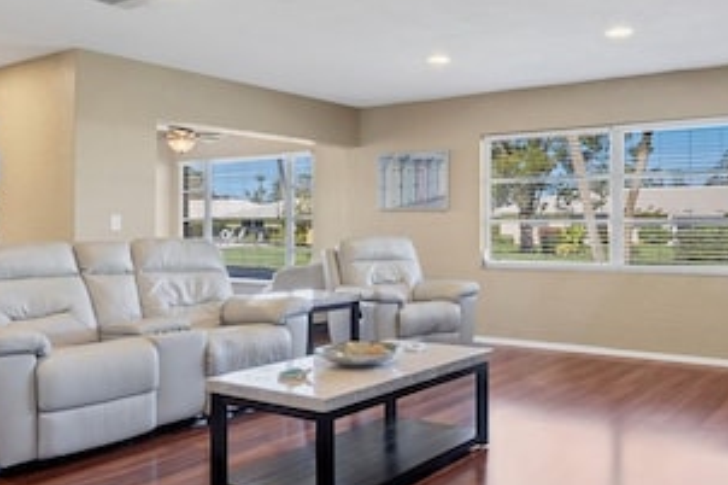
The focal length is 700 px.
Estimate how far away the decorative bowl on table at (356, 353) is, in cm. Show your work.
Edge pixels: (316, 354), (396, 354)
Real span ≈ 36.8 cm
Span in pixels = 396 - 316 = 80 px
Depth = focal length * real span / span in pixels = 700 * 36.8 / 80 = 322.0 cm
